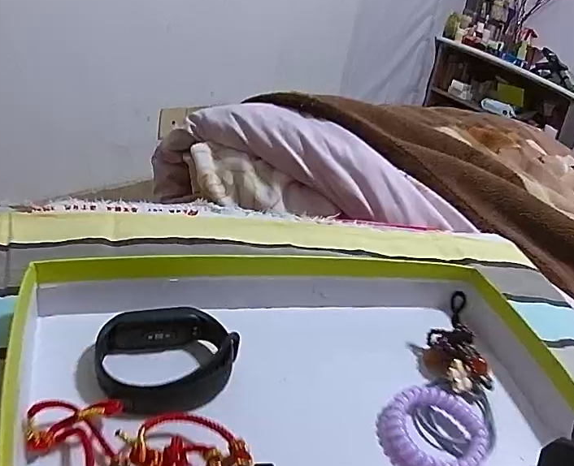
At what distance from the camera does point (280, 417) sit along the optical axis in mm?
213

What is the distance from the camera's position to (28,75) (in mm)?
1030

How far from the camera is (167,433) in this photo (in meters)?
0.186

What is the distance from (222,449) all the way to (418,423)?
10.0 centimetres

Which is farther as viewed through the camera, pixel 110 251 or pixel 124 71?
pixel 124 71

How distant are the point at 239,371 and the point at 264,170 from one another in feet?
1.401

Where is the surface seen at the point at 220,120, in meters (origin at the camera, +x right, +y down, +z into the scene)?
(-0.083, -0.153, 0.661)

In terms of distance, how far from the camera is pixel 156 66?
1282 millimetres

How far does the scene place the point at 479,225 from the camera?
61.9 centimetres

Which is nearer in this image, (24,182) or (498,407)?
(498,407)

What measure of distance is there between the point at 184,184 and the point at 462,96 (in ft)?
6.459

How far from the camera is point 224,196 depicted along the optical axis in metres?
0.634

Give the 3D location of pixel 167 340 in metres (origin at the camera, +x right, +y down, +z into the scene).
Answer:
(-0.057, 0.051, 0.230)

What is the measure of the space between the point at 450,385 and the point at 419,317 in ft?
0.223

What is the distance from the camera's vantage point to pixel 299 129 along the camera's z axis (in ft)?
2.078

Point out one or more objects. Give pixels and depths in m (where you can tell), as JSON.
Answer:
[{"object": "dark beaded charm", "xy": [454, 356], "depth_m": 0.258}, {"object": "purple coil band", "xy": [436, 432]}, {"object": "black wristband", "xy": [166, 360], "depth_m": 0.227}, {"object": "green-rimmed white tray", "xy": [533, 354], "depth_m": 0.272}]

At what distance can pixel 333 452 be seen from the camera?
7.95 inches

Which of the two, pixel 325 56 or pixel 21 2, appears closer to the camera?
pixel 21 2
